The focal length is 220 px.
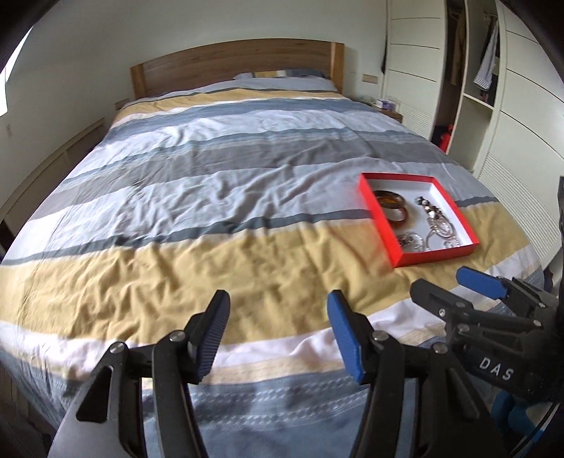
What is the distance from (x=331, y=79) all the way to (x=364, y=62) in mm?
445

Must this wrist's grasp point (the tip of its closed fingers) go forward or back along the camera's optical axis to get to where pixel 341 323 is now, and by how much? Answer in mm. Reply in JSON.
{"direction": "back", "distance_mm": 37}

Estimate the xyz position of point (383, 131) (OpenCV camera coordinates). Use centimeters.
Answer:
(41.3, -42.1, 71.1)

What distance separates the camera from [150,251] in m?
0.310

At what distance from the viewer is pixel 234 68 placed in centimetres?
135.0

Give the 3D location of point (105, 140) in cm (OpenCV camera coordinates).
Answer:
(-101.9, -57.3, 86.9)

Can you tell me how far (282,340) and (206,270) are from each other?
0.141m

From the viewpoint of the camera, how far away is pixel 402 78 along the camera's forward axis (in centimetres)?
130.4

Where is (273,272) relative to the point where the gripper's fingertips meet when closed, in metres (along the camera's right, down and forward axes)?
(-0.007, 0.013, 0.161)

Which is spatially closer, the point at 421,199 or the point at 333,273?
the point at 333,273

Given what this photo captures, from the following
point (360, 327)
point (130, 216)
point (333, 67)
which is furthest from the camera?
point (333, 67)

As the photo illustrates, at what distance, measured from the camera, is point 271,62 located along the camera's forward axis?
1.360 meters

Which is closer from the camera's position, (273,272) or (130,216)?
(273,272)

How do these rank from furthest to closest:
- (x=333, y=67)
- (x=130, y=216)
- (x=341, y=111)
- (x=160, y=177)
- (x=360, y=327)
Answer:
1. (x=333, y=67)
2. (x=341, y=111)
3. (x=160, y=177)
4. (x=130, y=216)
5. (x=360, y=327)

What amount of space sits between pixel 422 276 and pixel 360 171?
293 mm

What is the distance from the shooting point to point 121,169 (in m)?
0.535

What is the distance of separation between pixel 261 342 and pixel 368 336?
0.171m

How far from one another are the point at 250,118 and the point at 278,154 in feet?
1.350

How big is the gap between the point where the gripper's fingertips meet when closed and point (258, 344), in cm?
12.4

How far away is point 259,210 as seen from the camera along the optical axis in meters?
0.378

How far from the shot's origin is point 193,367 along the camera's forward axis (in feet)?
0.211

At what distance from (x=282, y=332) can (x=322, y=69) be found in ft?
6.632

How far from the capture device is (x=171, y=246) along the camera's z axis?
320 mm

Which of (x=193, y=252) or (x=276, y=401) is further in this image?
(x=193, y=252)

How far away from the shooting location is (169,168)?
1.647 ft

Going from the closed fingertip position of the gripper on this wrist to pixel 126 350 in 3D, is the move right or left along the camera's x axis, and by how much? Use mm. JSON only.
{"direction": "left", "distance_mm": 60}

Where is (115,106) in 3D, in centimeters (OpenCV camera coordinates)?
(-156.8, -125.3, 133.8)
